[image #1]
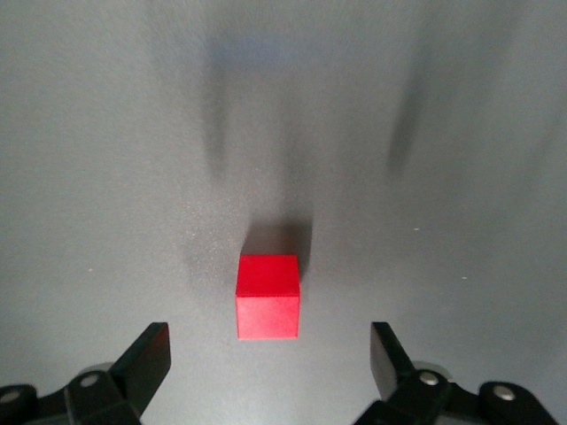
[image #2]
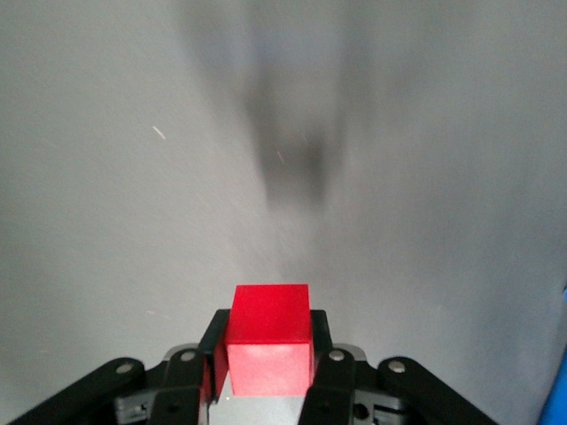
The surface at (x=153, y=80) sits 17.9 cm from the camera.
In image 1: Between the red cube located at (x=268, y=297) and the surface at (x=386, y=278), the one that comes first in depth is the red cube located at (x=268, y=297).
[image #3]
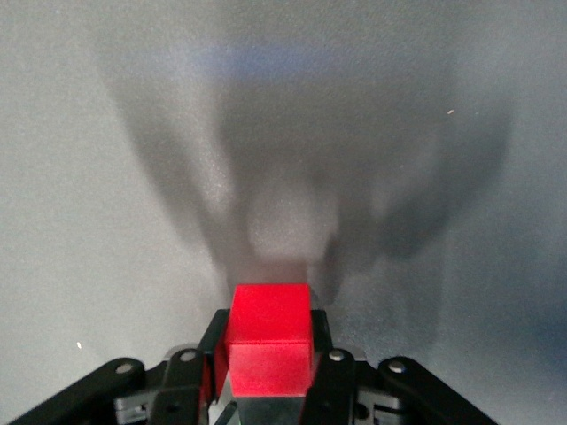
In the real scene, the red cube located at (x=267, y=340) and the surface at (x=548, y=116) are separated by 12.9 cm, point to point.
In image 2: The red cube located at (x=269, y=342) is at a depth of 13.0 cm.
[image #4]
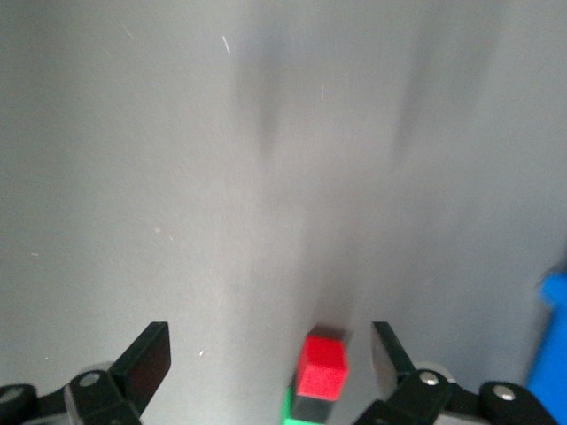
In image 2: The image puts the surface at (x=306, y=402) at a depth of 8.7 cm.
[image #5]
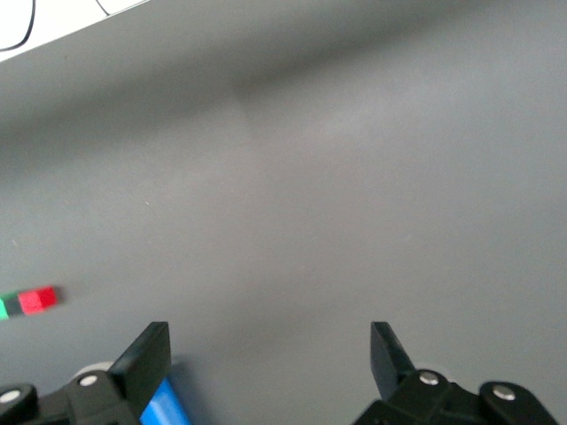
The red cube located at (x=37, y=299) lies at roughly 60.3 cm from the camera.
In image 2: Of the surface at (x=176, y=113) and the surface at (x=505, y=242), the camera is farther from the surface at (x=505, y=242).
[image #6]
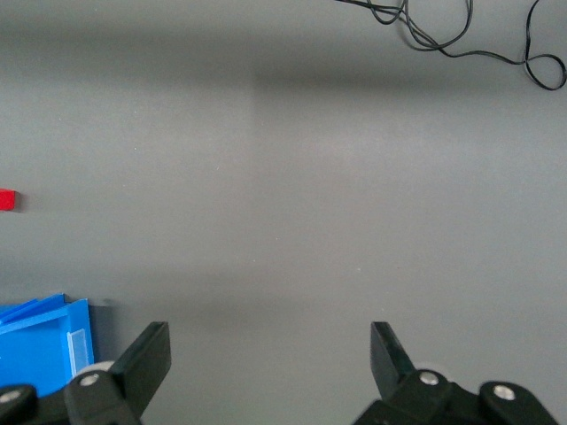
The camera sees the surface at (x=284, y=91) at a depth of 59.6 cm.
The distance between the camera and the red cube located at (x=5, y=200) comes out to 63.0 cm.
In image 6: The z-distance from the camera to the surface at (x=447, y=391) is 9.8 cm.
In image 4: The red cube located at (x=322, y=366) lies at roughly 28.6 cm from the camera.
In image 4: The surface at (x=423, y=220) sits 27.4 cm from the camera.
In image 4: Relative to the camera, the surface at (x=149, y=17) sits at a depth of 22.3 cm.
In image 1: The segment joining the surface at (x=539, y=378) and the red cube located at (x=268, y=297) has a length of 26.8 cm.
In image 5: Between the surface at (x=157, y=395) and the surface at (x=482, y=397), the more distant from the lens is the surface at (x=157, y=395).
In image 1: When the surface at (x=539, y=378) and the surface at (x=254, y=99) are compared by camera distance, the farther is the surface at (x=539, y=378).
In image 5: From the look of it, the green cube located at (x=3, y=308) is 61.0 cm from the camera.
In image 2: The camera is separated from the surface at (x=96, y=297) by 25.7 cm.
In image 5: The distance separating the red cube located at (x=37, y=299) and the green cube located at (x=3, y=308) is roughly 6.9 cm.
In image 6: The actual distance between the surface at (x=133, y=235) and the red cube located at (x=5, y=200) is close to 24.5 cm.
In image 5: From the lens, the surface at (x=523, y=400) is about 9.1 cm away.
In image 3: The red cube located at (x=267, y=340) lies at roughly 12.8 cm from the camera.
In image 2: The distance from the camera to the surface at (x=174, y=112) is 18.8 cm.
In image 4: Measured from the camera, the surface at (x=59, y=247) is 28.5 cm away.
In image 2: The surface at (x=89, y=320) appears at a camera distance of 26.9 cm.
